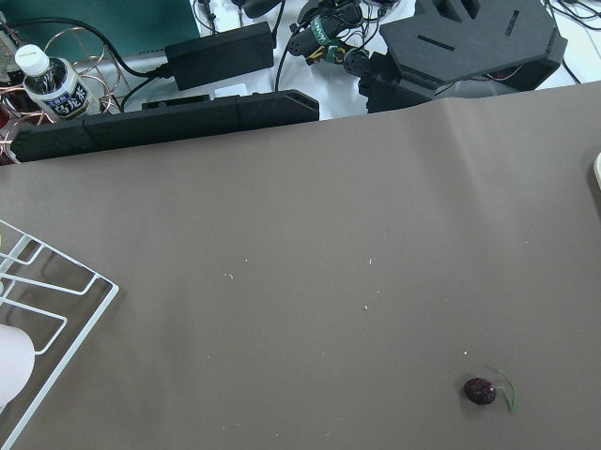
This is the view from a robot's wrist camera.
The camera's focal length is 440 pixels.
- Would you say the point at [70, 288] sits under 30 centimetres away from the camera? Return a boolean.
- False
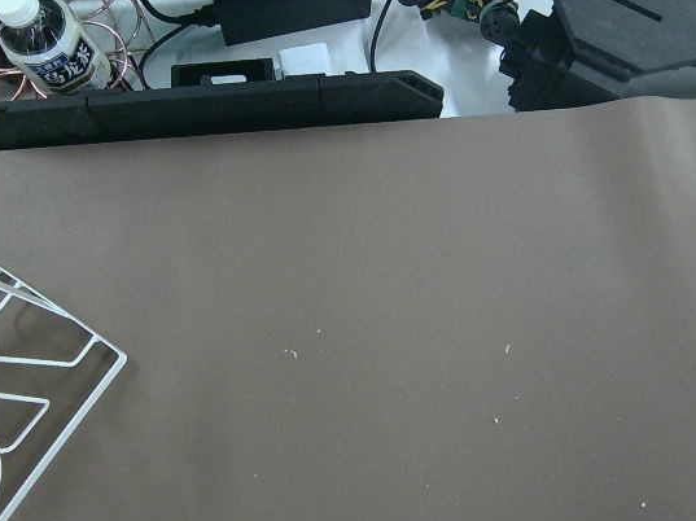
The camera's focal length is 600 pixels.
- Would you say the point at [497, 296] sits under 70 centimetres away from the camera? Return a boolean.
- True
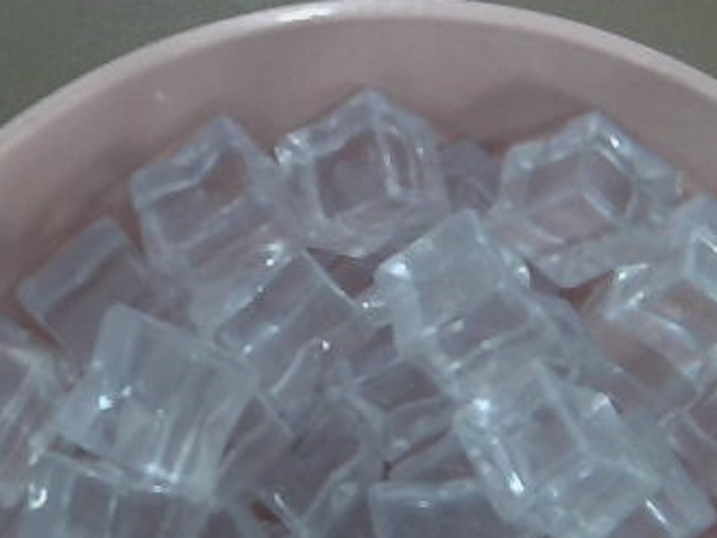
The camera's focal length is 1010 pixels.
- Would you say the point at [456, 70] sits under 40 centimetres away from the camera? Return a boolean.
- True
